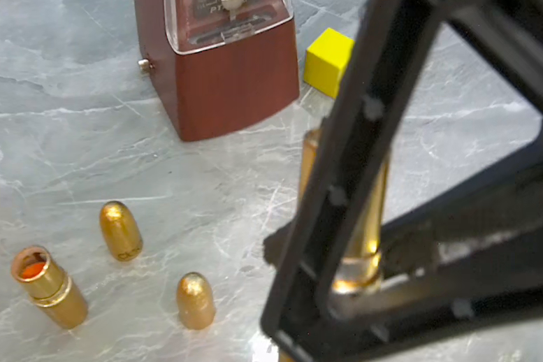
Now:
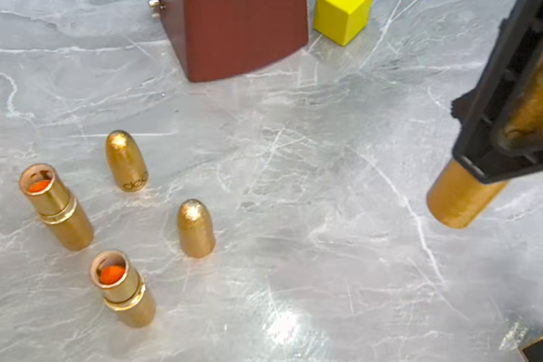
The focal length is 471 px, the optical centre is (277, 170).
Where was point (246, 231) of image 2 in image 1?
[246, 298]
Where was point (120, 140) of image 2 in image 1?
[115, 212]
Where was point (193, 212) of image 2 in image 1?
[195, 286]
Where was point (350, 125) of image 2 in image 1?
hidden
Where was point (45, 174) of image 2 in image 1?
[38, 256]
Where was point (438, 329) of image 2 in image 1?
out of view
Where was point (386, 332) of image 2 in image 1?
out of view
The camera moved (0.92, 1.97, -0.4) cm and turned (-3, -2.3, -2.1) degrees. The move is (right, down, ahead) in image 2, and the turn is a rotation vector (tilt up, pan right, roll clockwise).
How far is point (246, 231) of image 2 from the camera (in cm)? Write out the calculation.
In image 1: (246, 298)
Lens distortion: small, but non-square pixels can throw off triangulation
Estimated depth ≈ 27.1 cm
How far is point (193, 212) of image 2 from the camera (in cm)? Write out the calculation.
In image 1: (195, 286)
Lens distortion: small, but non-square pixels can throw off triangulation
Estimated depth ≈ 23.4 cm
